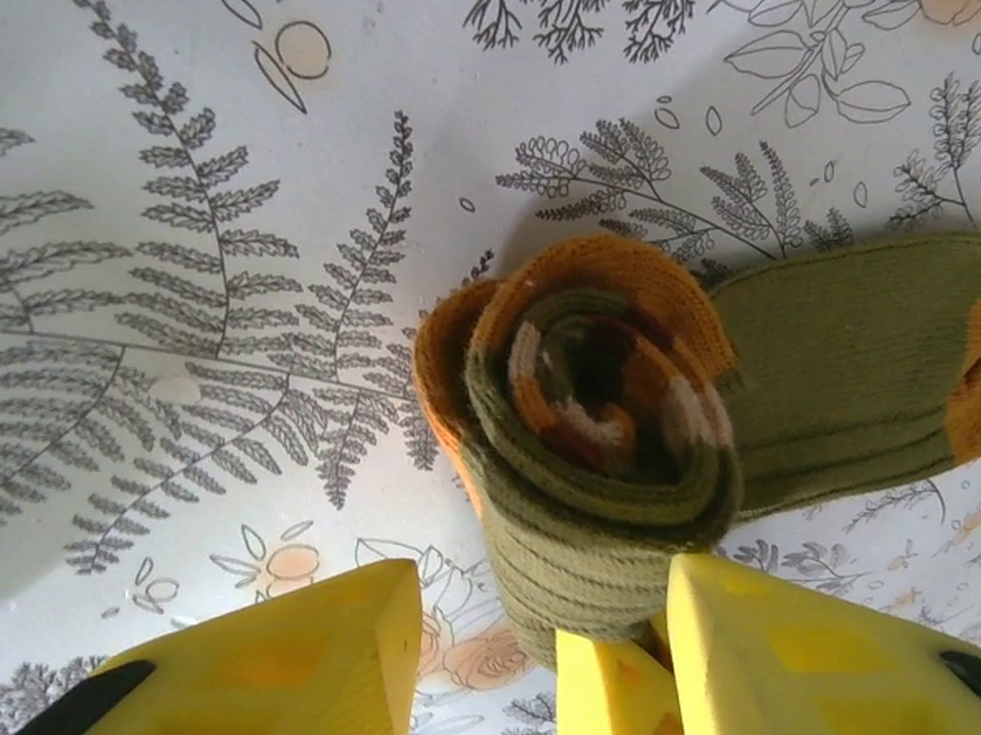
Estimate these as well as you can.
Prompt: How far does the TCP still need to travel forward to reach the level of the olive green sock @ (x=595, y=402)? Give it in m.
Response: 0.025

